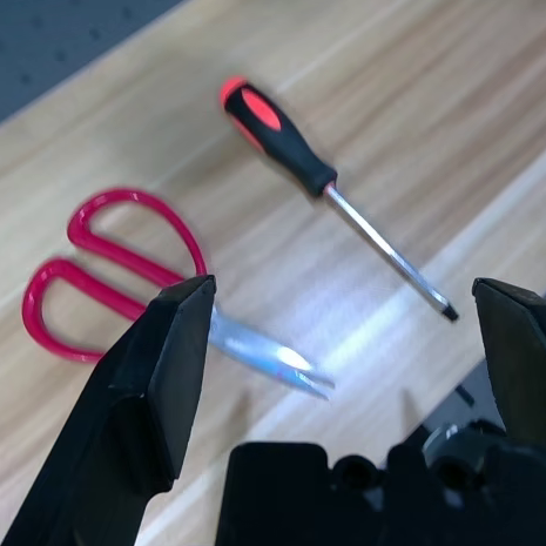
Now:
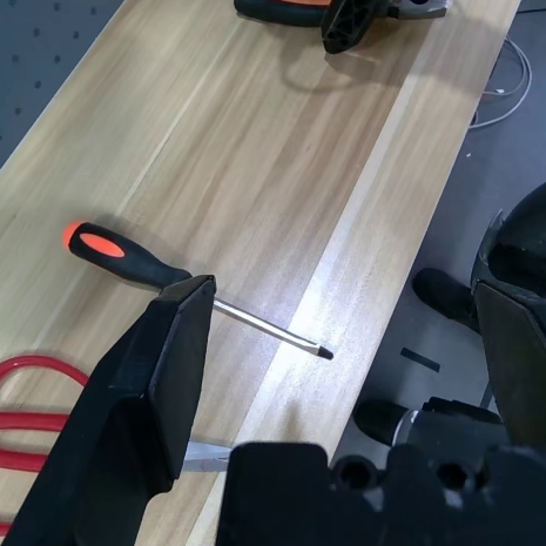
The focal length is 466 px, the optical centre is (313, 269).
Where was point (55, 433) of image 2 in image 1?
[141, 280]
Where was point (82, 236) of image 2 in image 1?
[244, 94]
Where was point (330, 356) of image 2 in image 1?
[455, 318]
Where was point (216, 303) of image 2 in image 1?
[352, 216]
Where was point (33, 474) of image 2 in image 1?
[106, 310]
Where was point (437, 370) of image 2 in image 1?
[469, 401]
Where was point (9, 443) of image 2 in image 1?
[95, 270]
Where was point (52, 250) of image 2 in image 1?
[201, 102]
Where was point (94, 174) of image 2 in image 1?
[269, 44]
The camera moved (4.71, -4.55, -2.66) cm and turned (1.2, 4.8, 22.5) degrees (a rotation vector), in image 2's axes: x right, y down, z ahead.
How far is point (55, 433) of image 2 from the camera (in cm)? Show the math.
Same point in image 1: (141, 280)
Lens distortion: small
Corrected for the turn = (141, 280) rotated by (-1.2, -4.8, -22.5) degrees = (116, 365)
Disparity in y = 365 - 433 = -68 px
Pixels from centre = 365 - 269 = 96 px
Depth = (focal length * move down - pixels from centre * move ahead) / disparity = (466 * (-4.55) - 96 * (-2.66)) / (-68) = (-2120.3 - (-255.36)) / (-68) = -1864.94 / (-68) = 27.4 cm
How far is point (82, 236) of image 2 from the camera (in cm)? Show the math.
Same point in image 1: (244, 94)
Lens distortion: small
Corrected for the turn = (244, 94) rotated by (-1.2, -4.8, -22.5) degrees = (144, 149)
Disparity in y = 149 - 236 = -87 px
Pixels from centre = 149 - 269 = -120 px
Depth = (focal length * move down - pixels from centre * move ahead) / disparity = (466 * (-4.55) - (-120) * (-2.66)) / (-87) = (-2120.3 - 319.2) / (-87) = -2439.5 / (-87) = 28.0 cm
